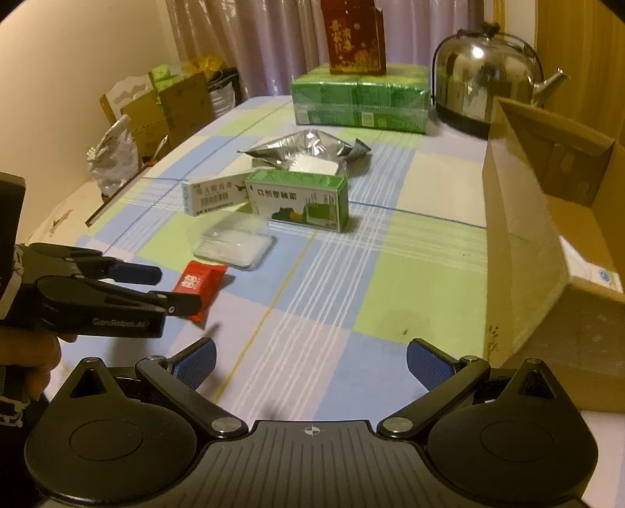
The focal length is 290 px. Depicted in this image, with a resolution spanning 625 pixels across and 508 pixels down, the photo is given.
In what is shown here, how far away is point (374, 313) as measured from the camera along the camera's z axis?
0.795ft

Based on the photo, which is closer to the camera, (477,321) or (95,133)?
(477,321)

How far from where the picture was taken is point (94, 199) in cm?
109.0

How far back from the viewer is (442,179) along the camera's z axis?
0.367 meters

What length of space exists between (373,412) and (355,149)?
0.326m

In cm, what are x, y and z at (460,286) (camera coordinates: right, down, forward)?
(13.9, 1.4, 24.8)

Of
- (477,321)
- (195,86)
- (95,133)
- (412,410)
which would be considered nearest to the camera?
(412,410)

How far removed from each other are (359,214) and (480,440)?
0.307m

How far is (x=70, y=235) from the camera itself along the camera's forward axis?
919 mm

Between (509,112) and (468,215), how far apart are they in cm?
16.2

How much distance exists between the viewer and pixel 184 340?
0.242m

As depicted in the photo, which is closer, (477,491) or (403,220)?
(477,491)

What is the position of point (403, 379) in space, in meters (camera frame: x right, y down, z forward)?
(0.068, 0.080, 0.199)

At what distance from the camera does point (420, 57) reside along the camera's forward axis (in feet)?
3.517

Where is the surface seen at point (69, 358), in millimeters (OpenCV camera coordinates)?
(-271, 98, 233)

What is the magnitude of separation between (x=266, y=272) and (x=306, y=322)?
7.3 centimetres

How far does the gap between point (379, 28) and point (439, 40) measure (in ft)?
3.214

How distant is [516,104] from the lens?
0.861 ft

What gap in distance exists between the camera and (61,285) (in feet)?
0.432

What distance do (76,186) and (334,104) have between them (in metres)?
1.611

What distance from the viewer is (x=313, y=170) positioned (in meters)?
0.347

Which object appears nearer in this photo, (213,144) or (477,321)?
(477,321)

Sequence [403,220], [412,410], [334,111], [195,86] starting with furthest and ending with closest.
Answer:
[195,86] > [334,111] > [403,220] > [412,410]
